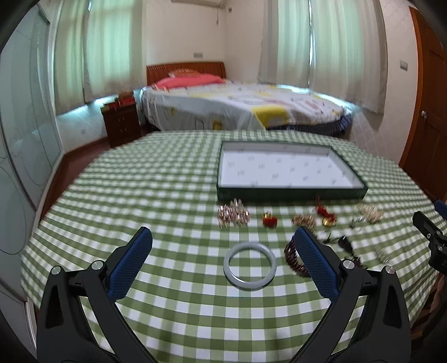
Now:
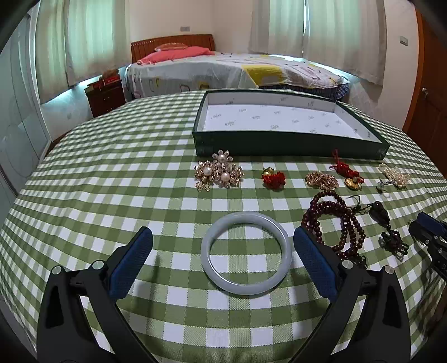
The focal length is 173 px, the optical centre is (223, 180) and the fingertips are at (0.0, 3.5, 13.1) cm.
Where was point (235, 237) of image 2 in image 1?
[243, 257]
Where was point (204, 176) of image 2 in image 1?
[224, 217]
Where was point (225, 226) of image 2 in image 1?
[238, 250]
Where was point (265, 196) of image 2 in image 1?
[263, 232]
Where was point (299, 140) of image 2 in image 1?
[290, 192]
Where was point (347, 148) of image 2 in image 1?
[328, 194]
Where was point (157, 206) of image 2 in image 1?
[193, 235]
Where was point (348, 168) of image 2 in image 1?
[325, 211]
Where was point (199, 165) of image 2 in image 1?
[220, 209]
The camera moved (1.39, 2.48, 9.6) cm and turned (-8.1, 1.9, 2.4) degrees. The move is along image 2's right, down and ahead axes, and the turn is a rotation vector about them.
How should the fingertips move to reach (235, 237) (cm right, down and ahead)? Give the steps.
In image 1: (243, 257)
Lens distortion: too large to triangulate
Depth ≈ 13.5 cm
Right of the camera ≈ 0.9 cm
Down from the camera ≈ 4.7 cm
Offset = (right, down, depth) − fingertips = (0.9, 4.7, 13.5) − (0.0, 3.5, 13.1) = (0.9, 1.2, 0.4) cm
Would closing now pinch that exact spot? maybe
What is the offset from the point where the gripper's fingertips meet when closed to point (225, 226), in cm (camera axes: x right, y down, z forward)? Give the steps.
In image 1: (238, 250)
Lens distortion: small
Without the rotation = (238, 250) rotated by (8.1, -1.9, -2.4) degrees = (234, 222)
Parallax in x = 234 − 225 = 9 px, too small to triangulate
Depth ≈ 14.0 cm
Right of the camera ≈ 0.2 cm
Down from the camera ≈ 3.9 cm
Offset = (right, down, depth) − fingertips = (0.2, 3.9, 14.0) − (0.0, 3.5, 13.1) = (0.2, 0.4, 0.9) cm
Would closing now pinch that exact spot? maybe
